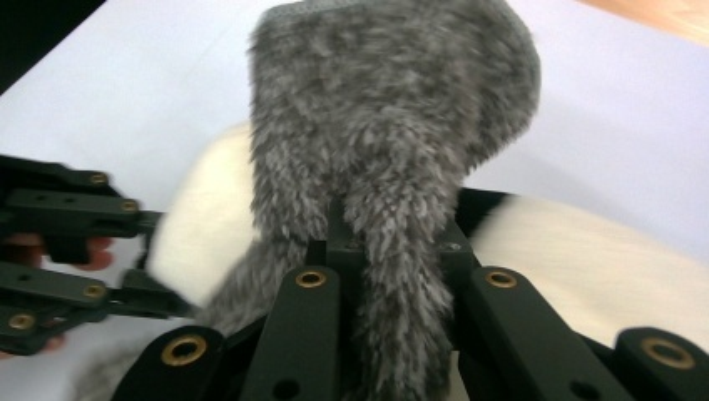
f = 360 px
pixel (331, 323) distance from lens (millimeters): 61
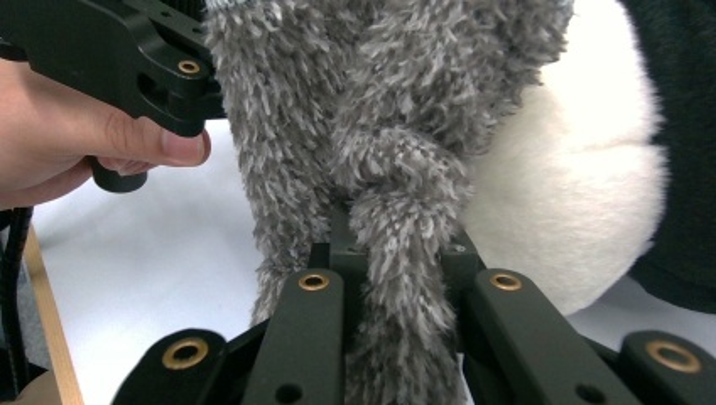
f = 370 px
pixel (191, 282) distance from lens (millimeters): 219
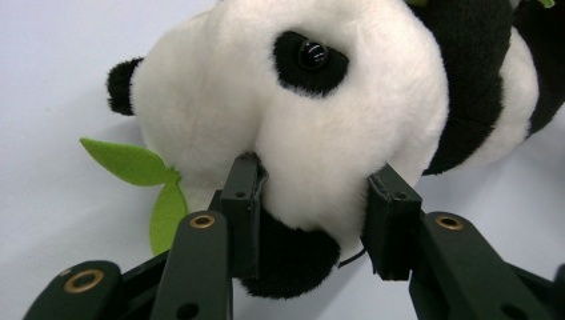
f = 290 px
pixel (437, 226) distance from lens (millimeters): 66
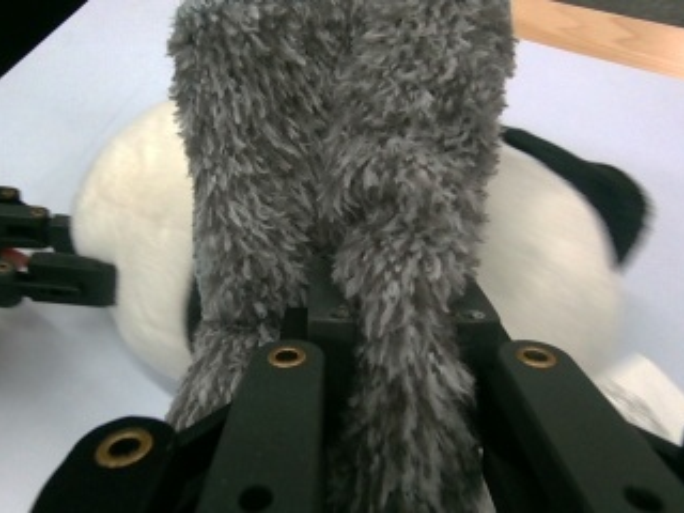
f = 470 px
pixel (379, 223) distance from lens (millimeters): 87
